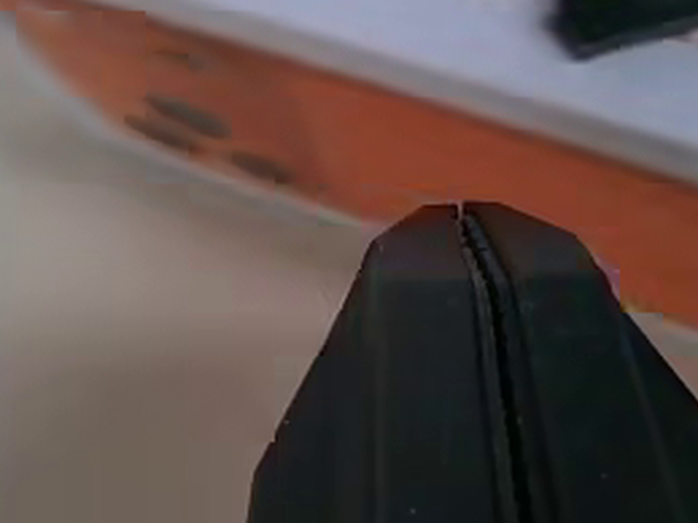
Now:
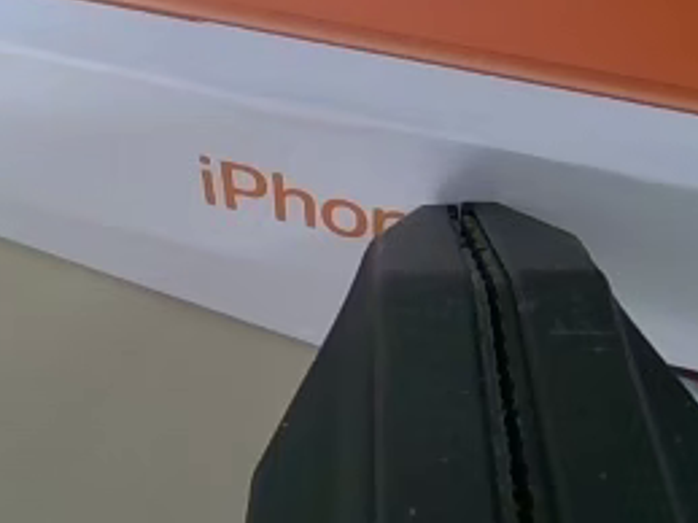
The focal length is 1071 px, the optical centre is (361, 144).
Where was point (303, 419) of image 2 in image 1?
on the gripper
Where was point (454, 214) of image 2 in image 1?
on the gripper
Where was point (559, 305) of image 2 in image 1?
on the gripper
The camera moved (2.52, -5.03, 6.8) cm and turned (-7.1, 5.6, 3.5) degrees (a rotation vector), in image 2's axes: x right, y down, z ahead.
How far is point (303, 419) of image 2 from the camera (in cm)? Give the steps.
In image 1: it moves with the camera, so can't triangulate
Estimated depth ≈ 7.0 cm
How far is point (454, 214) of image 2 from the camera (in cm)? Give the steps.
In image 1: it moves with the camera, so can't triangulate
Estimated depth ≈ 9.6 cm
